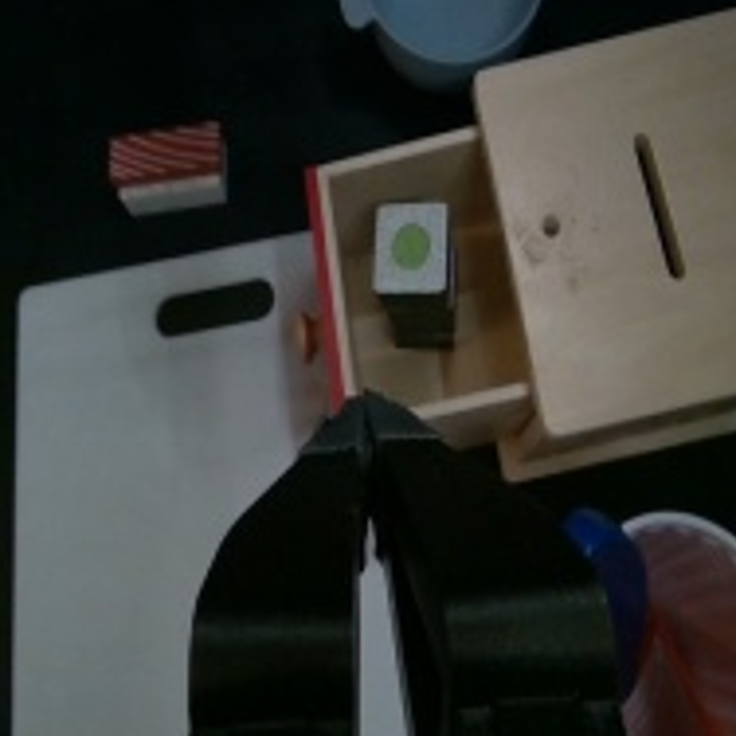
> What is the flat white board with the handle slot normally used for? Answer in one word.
Cutting
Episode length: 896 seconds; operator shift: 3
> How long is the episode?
The episode is 896 seconds long.
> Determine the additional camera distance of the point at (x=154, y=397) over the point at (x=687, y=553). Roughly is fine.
5 inches
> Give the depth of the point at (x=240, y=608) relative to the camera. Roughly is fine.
3 inches
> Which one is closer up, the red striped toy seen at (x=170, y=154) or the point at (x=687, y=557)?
the point at (x=687, y=557)
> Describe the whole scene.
A black gripper reaches over a dark surface toward a light wooden box with its drawer pulled open and a small block inside. A white board lies to the left, with a red-and-white striped block above it. A blue-grey container is at the top, and part of a reddish container with something blue beside it shows at the lower right.
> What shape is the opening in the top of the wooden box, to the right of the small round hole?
A long, narrow slot
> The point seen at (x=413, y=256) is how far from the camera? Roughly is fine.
13 inches
